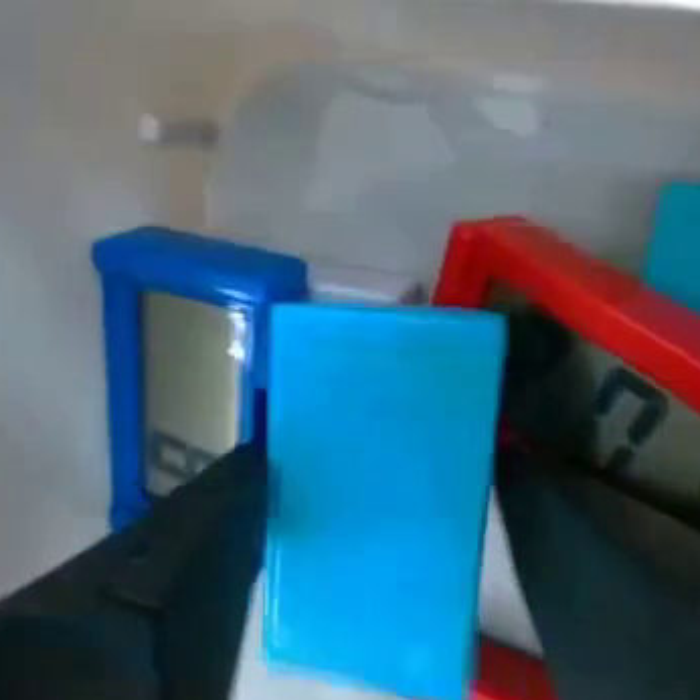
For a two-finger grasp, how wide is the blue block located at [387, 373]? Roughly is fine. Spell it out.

thirty-one millimetres

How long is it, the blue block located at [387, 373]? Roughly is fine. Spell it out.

fifty-eight millimetres

